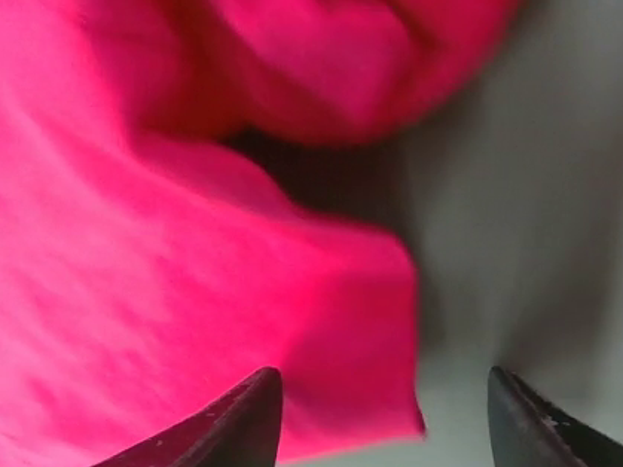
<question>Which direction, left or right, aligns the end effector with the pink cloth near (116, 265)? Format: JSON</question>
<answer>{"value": "left"}</answer>
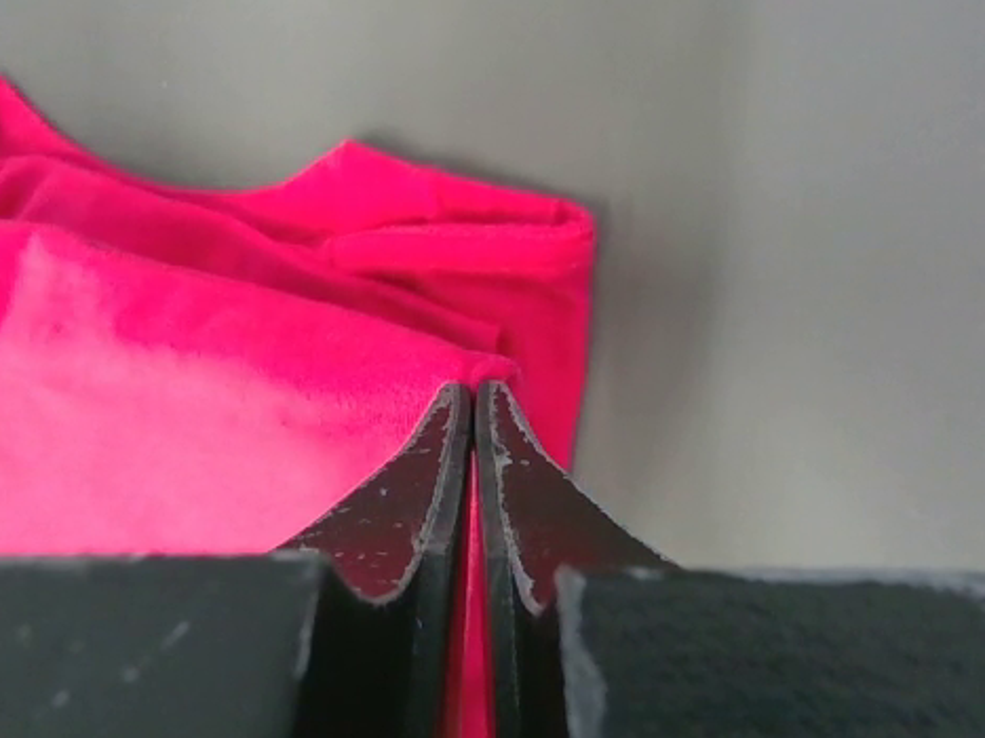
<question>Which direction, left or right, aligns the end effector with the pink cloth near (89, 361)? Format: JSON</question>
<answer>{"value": "left"}</answer>
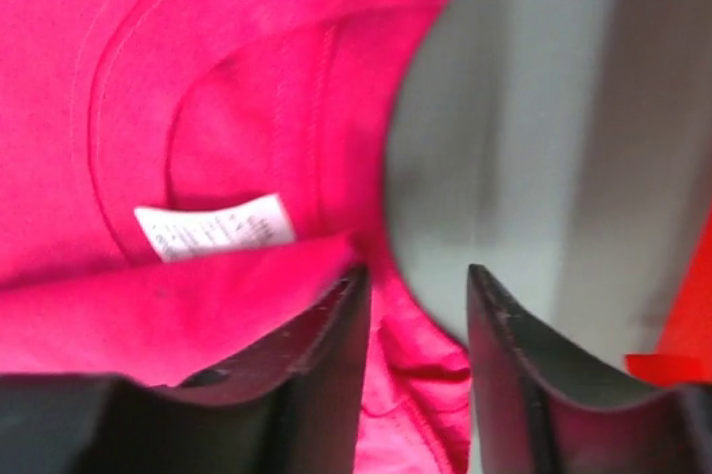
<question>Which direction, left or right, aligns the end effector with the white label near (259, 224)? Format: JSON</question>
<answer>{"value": "left"}</answer>
